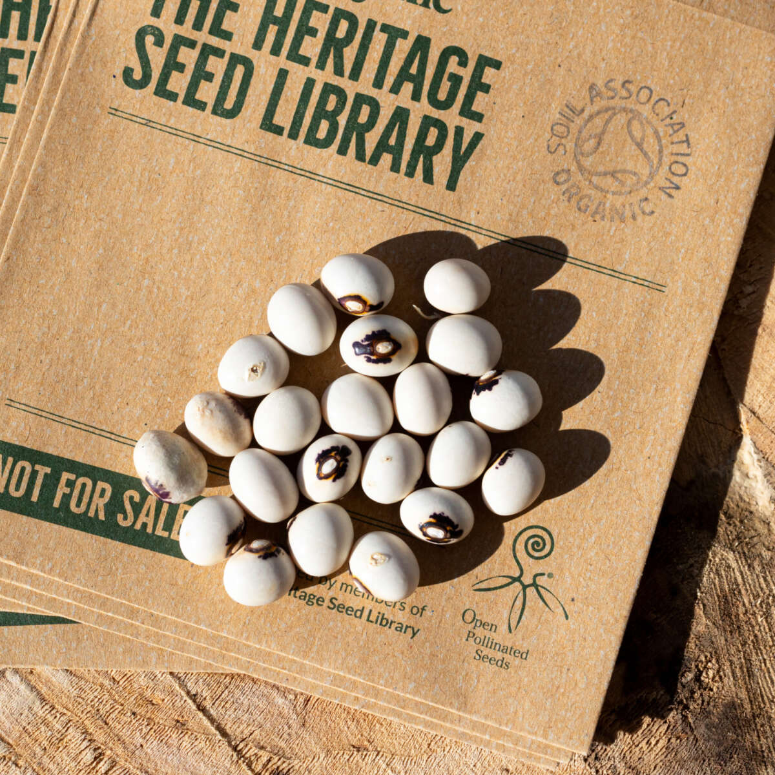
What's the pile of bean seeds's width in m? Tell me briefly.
To grasp the pile of bean seeds, the gripper must open about 0.05 m.
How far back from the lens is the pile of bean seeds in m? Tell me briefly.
The range from the camera to the pile of bean seeds is 0.16 m.
